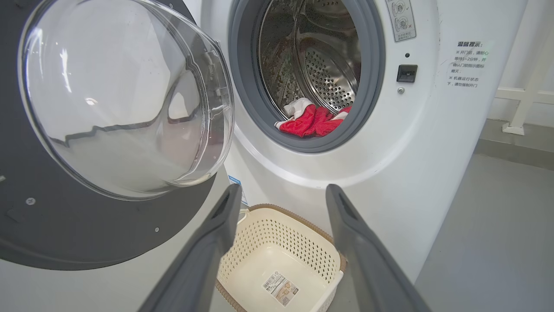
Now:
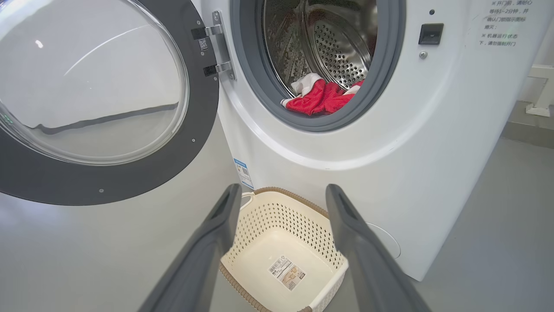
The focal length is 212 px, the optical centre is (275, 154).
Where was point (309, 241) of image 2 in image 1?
[302, 256]
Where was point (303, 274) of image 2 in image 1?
[296, 289]
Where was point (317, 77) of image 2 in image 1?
[308, 102]
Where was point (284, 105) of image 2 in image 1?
[277, 127]
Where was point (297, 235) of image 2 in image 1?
[291, 251]
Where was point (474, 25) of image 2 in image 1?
[442, 69]
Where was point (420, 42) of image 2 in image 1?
[398, 80]
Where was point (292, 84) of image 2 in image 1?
[285, 106]
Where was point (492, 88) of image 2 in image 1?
[460, 121]
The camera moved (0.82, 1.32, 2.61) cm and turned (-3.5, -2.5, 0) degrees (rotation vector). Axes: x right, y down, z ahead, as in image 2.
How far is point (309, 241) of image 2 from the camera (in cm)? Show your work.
Match in image 1: (302, 256)
Lens distortion: small
Corrected for the turn = (302, 256) rotated by (3.5, 2.5, 0) degrees = (311, 241)
Disparity in x = 311 - 309 = 2 px, too small to triangulate
Depth by eye ~ 52.6 cm
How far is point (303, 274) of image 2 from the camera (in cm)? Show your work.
Match in image 1: (296, 289)
Lens distortion: small
Corrected for the turn = (296, 289) rotated by (3.5, 2.5, 0) degrees = (304, 272)
Disparity in y = 272 - 274 = -2 px, too small to triangulate
Depth by eye ~ 47.3 cm
